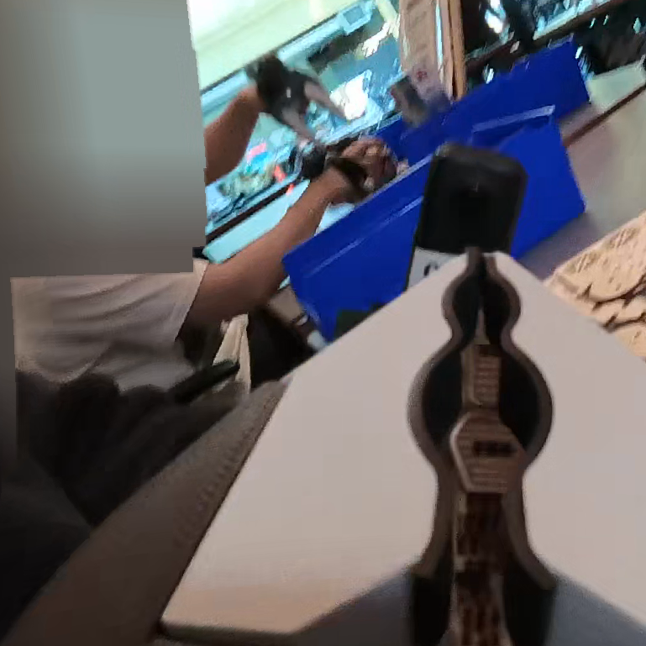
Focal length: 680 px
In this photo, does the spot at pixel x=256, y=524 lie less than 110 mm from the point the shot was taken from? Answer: yes
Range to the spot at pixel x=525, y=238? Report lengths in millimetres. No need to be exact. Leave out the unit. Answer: 630
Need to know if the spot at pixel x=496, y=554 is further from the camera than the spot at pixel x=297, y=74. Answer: no
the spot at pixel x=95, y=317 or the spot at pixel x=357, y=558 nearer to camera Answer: spot at pixel x=357, y=558
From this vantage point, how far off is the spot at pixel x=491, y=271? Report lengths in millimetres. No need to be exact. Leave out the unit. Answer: 120
